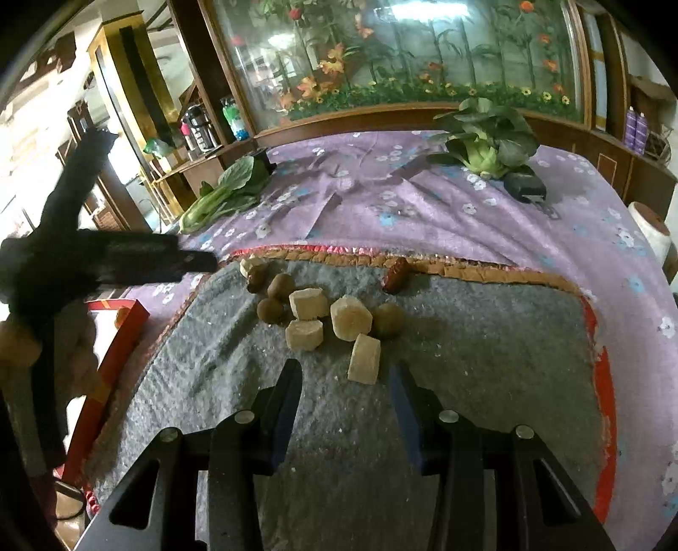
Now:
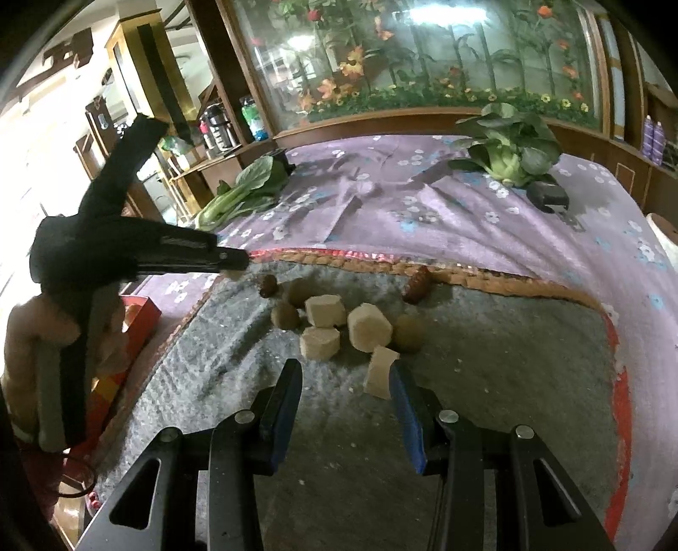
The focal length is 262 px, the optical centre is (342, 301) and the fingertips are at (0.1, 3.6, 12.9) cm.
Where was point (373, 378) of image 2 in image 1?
[356, 365]
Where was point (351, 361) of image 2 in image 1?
[335, 351]
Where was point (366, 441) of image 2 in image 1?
[352, 425]
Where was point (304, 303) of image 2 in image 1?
[288, 297]
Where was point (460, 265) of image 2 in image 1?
[437, 255]
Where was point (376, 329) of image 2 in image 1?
[358, 319]
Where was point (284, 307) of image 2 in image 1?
[269, 302]
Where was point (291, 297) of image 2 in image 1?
[276, 292]
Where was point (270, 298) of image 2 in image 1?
[255, 294]
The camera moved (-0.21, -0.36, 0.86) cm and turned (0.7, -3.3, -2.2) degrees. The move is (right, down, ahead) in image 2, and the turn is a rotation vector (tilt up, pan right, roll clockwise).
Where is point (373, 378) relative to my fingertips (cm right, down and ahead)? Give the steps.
Match in image 1: (356, 365)
Lens distortion: small
With the camera's turn undone = (356, 365) rotated by (-0.7, 3.3, 2.2) degrees = (369, 369)
Parallax in y = 369 − 378 = -9 px, too small to triangulate
Estimated depth ≈ 14.6 cm
Right of the camera ≈ 1.8 cm
Down from the camera ≈ 4.5 cm
Offset = (right, down, depth) − fingertips = (1.8, 4.5, 14.6) − (0.1, 3.6, 12.9) = (1.7, 0.9, 1.7) cm
Is that point where the fingertips would close? maybe
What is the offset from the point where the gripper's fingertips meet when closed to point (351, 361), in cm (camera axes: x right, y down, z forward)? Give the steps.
Match in image 1: (335, 351)
Lens distortion: small
With the camera's turn undone = (335, 351) rotated by (-0.7, 3.3, 2.2) degrees = (348, 354)
Parallax in y = 354 − 361 = -7 px, too small to triangulate
Estimated depth ≈ 17.6 cm
Right of the camera = (x − centre x) × depth / focal length = (351 − 342) × 17.6 / 262 = 0.6 cm
Down from the camera = (y − centre y) × depth / focal length = (361 − 301) × 17.6 / 262 = 4.0 cm
Offset = (right, down, depth) − fingertips = (0.6, 4.0, 17.6) − (0.1, 3.6, 12.9) = (0.5, 0.4, 4.7) cm
Is that point where the fingertips would close? no
